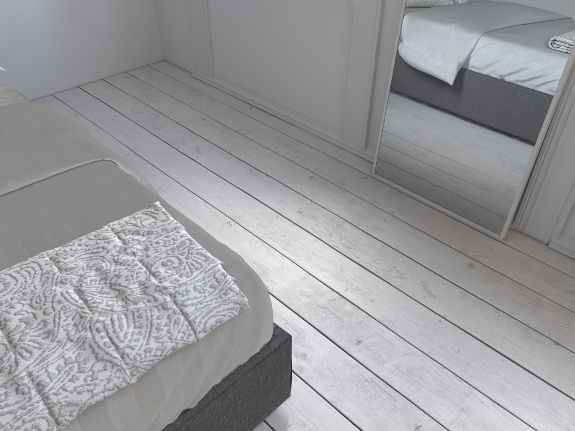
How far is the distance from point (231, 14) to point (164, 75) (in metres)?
0.75

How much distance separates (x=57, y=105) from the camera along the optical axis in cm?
299

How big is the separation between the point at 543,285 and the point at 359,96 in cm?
116

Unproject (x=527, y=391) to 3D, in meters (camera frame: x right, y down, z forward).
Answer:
(0.72, 0.53, 1.49)

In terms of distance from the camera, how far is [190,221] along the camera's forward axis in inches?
51.5

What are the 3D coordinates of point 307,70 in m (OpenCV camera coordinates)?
(0.11, -0.75, 2.60)

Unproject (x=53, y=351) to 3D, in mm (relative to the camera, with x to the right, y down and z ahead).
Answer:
(-420, 247, 892)

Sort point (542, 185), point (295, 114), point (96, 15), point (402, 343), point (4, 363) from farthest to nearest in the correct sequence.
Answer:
point (96, 15), point (295, 114), point (542, 185), point (402, 343), point (4, 363)

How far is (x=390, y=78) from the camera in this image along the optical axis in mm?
2127

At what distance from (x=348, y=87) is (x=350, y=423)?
1.58 m

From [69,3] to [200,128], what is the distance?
1134 mm

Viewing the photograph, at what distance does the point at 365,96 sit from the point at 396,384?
1371mm

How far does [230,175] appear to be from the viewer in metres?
2.40

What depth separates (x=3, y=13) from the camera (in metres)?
2.73

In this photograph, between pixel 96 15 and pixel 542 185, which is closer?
pixel 542 185

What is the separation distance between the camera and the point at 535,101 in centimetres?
174

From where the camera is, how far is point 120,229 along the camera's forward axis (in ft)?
3.77

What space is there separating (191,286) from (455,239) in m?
1.34

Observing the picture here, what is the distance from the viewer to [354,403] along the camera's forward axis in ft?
4.79

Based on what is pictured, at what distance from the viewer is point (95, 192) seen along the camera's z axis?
137 cm

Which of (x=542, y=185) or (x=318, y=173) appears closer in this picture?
(x=542, y=185)

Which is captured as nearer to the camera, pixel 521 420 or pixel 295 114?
pixel 521 420

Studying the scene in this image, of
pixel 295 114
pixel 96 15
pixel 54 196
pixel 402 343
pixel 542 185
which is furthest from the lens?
pixel 96 15
